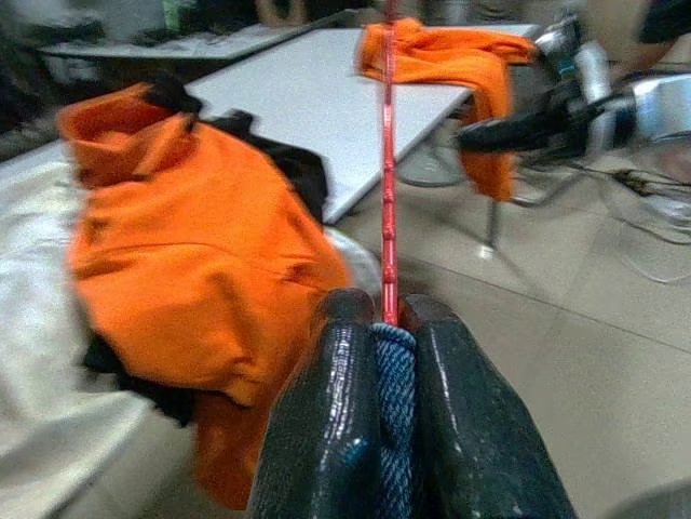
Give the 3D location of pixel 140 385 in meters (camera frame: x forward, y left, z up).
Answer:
(0.329, 0.158, -0.092)

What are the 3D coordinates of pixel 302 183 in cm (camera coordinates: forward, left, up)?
(49.4, 5.3, 9.0)

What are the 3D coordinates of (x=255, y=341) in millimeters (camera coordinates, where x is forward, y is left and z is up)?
(359, 77, -64)

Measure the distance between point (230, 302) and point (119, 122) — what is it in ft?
0.789

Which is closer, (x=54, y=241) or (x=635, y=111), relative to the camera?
(x=635, y=111)

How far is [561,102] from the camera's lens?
0.332 metres

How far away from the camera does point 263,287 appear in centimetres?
36.3

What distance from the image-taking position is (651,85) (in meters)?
0.318

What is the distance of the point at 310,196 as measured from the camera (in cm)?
49.2

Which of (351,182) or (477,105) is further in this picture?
(477,105)

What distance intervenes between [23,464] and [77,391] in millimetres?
51

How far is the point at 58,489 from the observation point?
11.13 inches

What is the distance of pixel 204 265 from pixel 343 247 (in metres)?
0.183

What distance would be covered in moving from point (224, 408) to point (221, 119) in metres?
0.373

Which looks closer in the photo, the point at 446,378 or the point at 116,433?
the point at 446,378

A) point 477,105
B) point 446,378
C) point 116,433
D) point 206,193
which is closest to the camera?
point 446,378

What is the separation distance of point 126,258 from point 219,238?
7.5 centimetres

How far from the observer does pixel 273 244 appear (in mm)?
391

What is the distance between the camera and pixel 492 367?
0.233ft

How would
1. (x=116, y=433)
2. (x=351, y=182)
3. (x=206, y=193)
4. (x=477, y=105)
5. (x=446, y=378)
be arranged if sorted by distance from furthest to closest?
(x=477, y=105) > (x=351, y=182) > (x=206, y=193) > (x=116, y=433) > (x=446, y=378)

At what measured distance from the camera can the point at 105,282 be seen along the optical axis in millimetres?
346

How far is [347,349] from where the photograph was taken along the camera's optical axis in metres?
0.067

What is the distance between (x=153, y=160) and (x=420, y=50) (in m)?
0.700
